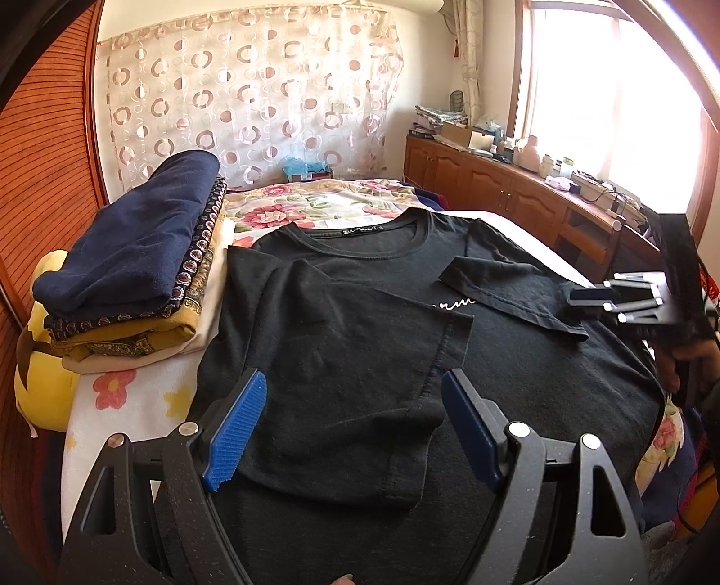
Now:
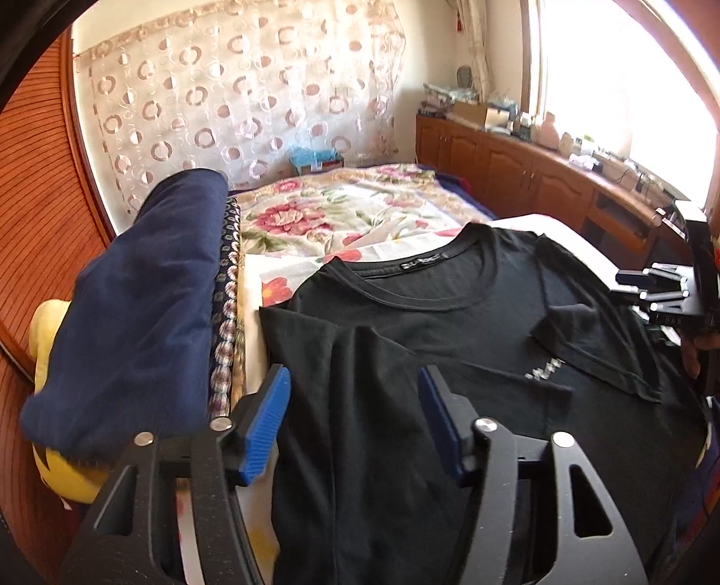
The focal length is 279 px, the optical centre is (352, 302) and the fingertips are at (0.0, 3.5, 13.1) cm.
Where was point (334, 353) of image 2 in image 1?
[273, 272]
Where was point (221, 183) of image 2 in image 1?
[215, 162]
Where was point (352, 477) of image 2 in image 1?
[264, 347]
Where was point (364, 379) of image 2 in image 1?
[290, 287]
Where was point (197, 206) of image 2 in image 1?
[195, 172]
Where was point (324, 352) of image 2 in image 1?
[265, 269]
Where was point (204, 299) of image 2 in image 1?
[190, 220]
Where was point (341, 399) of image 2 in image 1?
[270, 295]
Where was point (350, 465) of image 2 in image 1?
[264, 335]
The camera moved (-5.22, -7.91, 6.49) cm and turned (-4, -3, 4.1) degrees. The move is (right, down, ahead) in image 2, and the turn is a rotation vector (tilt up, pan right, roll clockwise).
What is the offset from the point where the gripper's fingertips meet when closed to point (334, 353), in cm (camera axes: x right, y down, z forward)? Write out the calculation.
Match in image 1: (273, 272)
Lens distortion: small
Without the rotation = (273, 272) rotated by (4, 3, -4.1) degrees = (285, 258)
Disparity in y = 258 - 353 = -95 px
Pixels from centre = 258 - 302 = -44 px
Depth = (focal length · move down - pixels from centre · move ahead) / disparity = (279 · (-7.91) - (-44) · 6.49) / (-95) = (-2206.89 - (-285.56)) / (-95) = -1921.33 / (-95) = 20.2 cm
Right of the camera = (x - centre x) · depth / focal length = (334 - 352) · 20.2 / 279 = -1.3 cm
Down from the camera = (y - centre y) · depth / focal length = (353 - 302) · 20.2 / 279 = 3.7 cm
From the fingertips = (right, down, depth) - fingertips = (-1.3, 3.7, 20.2) - (0.0, 3.5, 13.1) = (-1.3, 0.2, 7.1) cm
Between the fingers? no
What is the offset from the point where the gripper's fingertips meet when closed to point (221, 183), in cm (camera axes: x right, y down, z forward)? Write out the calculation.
Match in image 1: (215, 162)
Lens distortion: too large to triangulate
Estimated depth ≈ 24.8 cm
Right of the camera ≈ -13.6 cm
Down from the camera ≈ -12.4 cm
From the fingertips = (right, down, depth) - fingertips = (-13.6, -12.4, 24.8) - (0.0, 3.5, 13.1) = (-13.6, -15.9, 11.7) cm
Between the fingers? no
